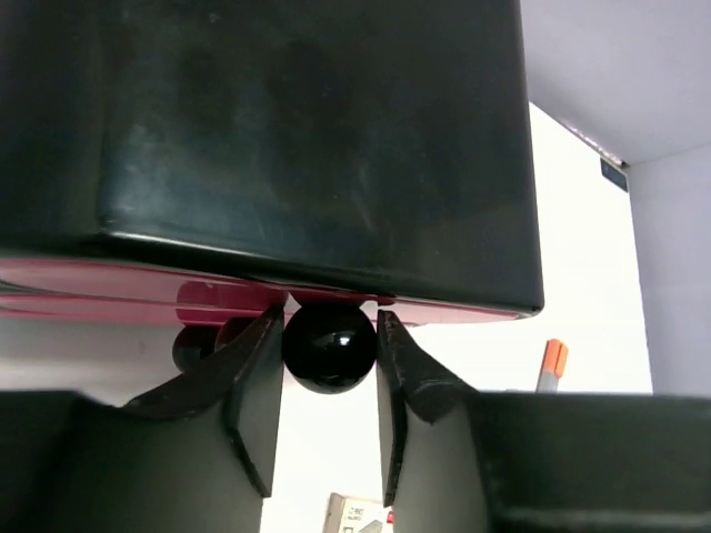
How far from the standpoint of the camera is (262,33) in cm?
10.6

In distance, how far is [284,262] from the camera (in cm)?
10.1

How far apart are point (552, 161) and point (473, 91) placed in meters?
0.516

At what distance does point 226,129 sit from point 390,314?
2.81 inches

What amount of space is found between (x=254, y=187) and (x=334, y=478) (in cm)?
26.9

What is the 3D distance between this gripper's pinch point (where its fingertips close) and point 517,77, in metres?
0.129

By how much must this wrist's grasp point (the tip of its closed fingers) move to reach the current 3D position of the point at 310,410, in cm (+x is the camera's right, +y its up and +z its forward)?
(-2.0, -8.1, 15.7)

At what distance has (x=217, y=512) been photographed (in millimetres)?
77

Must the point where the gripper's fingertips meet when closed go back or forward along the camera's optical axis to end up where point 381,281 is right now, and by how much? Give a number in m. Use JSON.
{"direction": "back", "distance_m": 0.031}

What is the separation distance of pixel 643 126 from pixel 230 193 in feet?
2.646

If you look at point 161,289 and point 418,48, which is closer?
point 161,289

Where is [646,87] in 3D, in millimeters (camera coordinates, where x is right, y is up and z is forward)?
(415, 255, 598)

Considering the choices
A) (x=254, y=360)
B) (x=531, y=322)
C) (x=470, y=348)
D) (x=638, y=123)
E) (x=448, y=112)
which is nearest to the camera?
(x=254, y=360)

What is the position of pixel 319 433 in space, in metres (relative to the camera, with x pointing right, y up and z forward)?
(-0.020, -0.115, 0.308)

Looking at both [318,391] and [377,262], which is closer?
[377,262]

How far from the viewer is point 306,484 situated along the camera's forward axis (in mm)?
295

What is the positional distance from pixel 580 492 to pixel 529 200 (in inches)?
6.19

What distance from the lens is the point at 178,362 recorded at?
22.5 cm

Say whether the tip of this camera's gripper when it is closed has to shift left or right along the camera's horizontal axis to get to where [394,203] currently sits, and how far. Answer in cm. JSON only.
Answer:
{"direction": "right", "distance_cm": 1.9}

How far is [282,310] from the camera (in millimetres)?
141

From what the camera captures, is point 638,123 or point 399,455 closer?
point 399,455

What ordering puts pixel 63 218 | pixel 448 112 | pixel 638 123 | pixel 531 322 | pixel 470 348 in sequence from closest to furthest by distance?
pixel 63 218 → pixel 448 112 → pixel 470 348 → pixel 531 322 → pixel 638 123

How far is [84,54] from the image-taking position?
0.275ft

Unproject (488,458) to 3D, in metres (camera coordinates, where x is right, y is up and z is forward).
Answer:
(0.013, -0.018, 0.041)

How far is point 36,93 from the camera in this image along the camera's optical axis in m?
0.081

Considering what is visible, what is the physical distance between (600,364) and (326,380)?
59.2 centimetres

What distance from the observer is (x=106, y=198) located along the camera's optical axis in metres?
0.081
